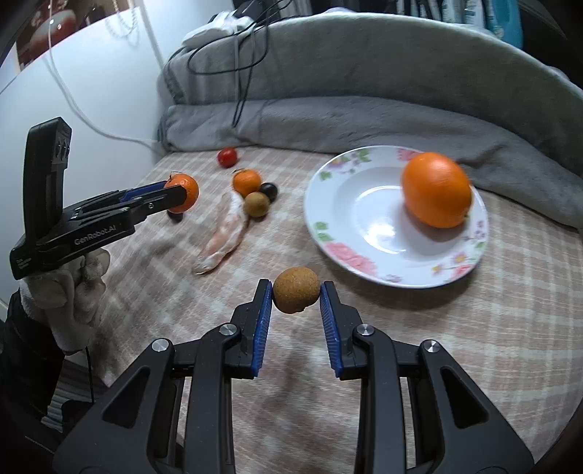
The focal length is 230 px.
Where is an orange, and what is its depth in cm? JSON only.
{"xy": [436, 190], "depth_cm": 15.5}
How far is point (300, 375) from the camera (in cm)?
13.9
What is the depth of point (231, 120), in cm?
34.8
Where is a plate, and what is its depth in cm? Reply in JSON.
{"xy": [350, 226], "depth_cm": 20.7}
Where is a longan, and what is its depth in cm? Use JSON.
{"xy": [296, 294], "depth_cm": 11.5}
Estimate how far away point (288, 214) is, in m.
0.25
